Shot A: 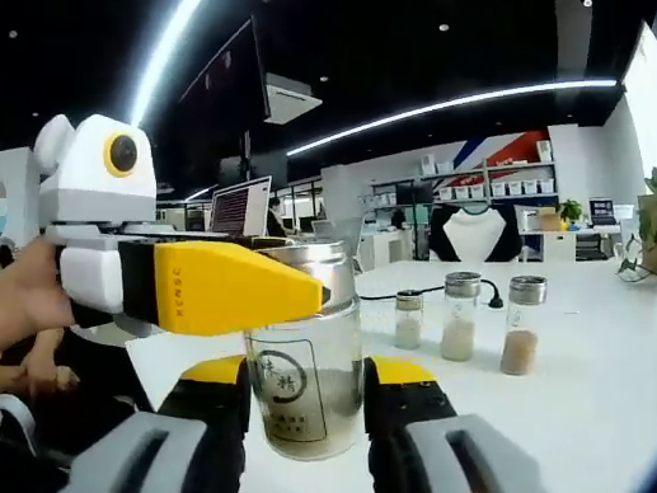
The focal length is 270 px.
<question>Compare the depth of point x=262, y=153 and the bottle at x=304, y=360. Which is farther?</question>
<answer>Point x=262, y=153 is the more distant one.</answer>
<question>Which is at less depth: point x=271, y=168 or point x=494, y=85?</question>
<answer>Closer: point x=271, y=168</answer>
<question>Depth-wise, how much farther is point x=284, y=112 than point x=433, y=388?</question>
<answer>The gap is 3.15 metres.</answer>
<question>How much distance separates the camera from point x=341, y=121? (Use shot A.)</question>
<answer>Approximately 4.18 metres.</answer>
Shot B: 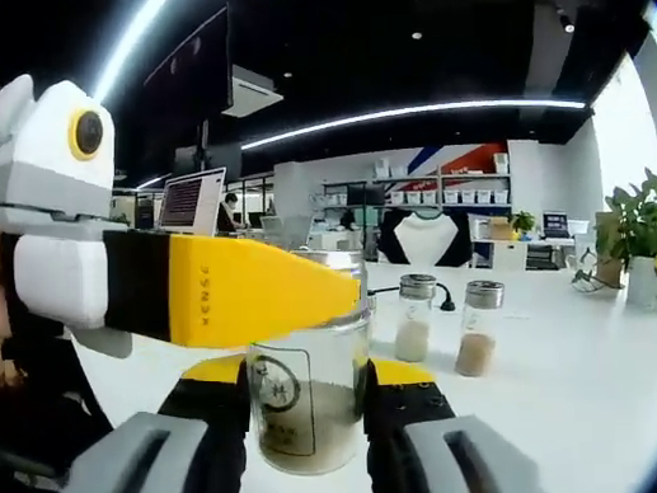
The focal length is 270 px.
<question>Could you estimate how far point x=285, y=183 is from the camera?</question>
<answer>Around 5.59 metres.</answer>
